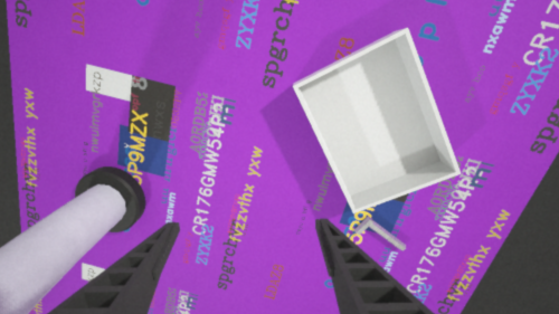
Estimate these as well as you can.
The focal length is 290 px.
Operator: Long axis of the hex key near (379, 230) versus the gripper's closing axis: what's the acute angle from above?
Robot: approximately 38 deg
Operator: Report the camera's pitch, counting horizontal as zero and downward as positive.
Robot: approximately 71 deg
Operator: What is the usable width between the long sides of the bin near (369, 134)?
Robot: approximately 4 inches
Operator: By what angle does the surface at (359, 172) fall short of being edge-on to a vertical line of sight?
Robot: approximately 90 deg
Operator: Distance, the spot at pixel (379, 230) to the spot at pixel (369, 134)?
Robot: approximately 5 inches
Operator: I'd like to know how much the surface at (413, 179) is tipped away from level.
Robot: approximately 90 deg
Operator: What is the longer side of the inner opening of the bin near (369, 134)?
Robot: approximately 6 inches
